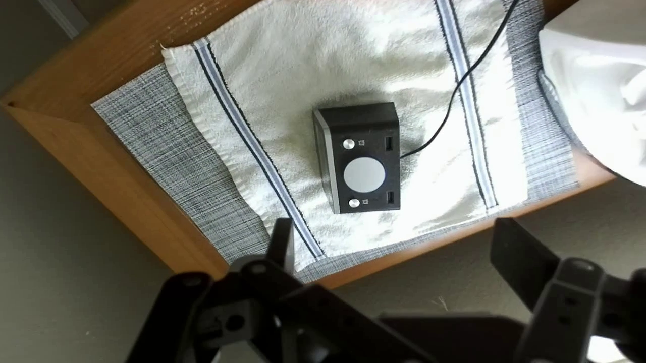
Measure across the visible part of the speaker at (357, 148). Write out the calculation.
Physical size ≈ 10.9 cm
Edge pixels: (354, 105), (362, 211)
Size in pixels = √((362 − 354)² + (211 − 105)²) = 106 px
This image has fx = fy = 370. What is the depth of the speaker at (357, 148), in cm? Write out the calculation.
Distance from the camera = focal length × physical size ÷ size in pixels = 370 × 10.9 ÷ 106 = 38.0 cm
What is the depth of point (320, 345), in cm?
8.4
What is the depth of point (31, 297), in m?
0.598
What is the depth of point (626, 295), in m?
0.110
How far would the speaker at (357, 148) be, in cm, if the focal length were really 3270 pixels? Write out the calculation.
Distance from the camera = focal length × physical size ÷ size in pixels = 3270 × 10.9 ÷ 106 = 336.3 cm
